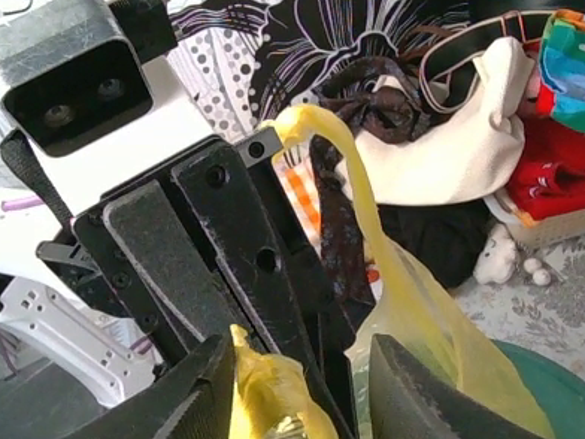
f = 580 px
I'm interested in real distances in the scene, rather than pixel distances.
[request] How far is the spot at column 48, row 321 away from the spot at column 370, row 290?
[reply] 442 mm
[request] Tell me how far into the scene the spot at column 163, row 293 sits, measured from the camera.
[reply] 193 mm
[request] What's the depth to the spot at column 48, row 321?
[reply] 551 mm
